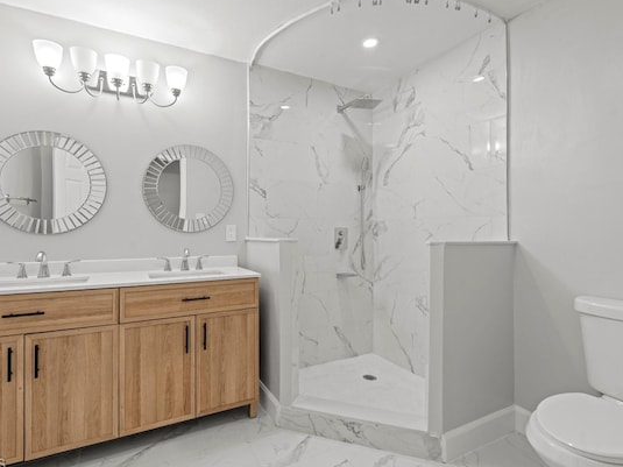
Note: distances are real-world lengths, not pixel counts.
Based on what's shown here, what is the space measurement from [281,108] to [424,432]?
7.58ft

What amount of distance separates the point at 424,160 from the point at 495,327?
1277 mm

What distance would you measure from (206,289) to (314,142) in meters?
1.52

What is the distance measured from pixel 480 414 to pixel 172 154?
241 centimetres

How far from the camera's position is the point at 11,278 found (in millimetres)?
1792

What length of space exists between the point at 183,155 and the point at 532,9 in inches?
89.3

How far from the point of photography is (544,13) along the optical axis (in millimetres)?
1936

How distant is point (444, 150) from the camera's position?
2.50 metres

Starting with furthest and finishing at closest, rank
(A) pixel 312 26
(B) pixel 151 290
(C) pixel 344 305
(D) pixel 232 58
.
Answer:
(C) pixel 344 305 > (D) pixel 232 58 > (A) pixel 312 26 > (B) pixel 151 290

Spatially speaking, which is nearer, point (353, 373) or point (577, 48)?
point (577, 48)

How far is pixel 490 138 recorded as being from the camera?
2.21 meters

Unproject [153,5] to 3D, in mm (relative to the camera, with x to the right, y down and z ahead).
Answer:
(-883, -1269, 1879)

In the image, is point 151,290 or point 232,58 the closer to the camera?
point 151,290

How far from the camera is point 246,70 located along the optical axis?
2548 mm

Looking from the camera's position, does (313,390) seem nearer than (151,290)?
No

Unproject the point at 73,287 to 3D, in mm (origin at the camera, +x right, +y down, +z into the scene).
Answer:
(-1114, 250, 1578)

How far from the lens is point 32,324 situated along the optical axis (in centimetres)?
150

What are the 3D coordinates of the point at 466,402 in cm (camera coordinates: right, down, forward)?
(81, 88, 185)

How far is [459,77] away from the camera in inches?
94.2

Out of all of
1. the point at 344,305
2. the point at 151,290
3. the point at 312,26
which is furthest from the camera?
the point at 344,305

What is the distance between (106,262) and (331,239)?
1.65m

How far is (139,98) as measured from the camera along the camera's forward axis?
7.16 feet

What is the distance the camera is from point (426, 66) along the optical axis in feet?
8.54
